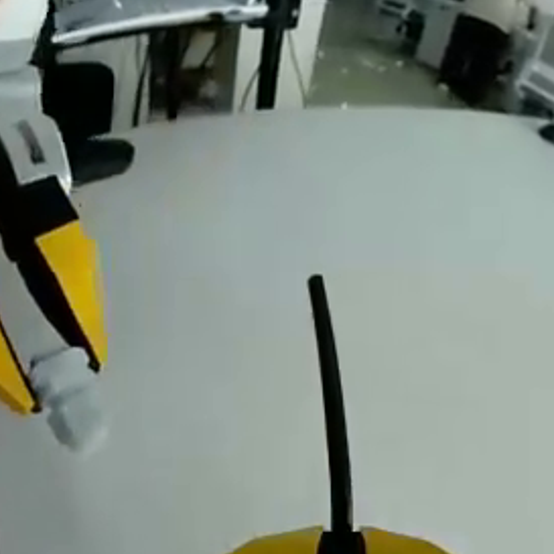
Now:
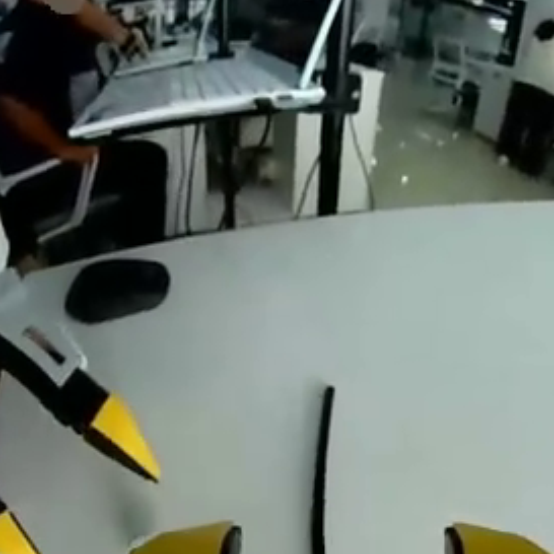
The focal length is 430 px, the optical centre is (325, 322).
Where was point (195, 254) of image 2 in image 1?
[148, 137]
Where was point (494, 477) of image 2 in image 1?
[391, 293]
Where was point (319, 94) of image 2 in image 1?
[264, 9]
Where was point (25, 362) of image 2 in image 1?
moved
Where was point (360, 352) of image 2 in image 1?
[285, 204]
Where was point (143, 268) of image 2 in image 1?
[102, 144]
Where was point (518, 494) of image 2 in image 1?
[412, 306]
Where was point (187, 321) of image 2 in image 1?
[146, 185]
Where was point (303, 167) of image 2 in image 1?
[243, 79]
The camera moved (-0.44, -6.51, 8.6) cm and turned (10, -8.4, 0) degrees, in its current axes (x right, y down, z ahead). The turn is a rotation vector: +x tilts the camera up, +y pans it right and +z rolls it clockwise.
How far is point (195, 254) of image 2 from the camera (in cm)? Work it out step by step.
Same point in image 1: (148, 137)
Lens distortion: too large to triangulate
Depth ≈ 42.6 cm
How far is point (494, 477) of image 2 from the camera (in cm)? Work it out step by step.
Same point in image 1: (391, 293)
Lens distortion: too large to triangulate
Depth ≈ 25.3 cm
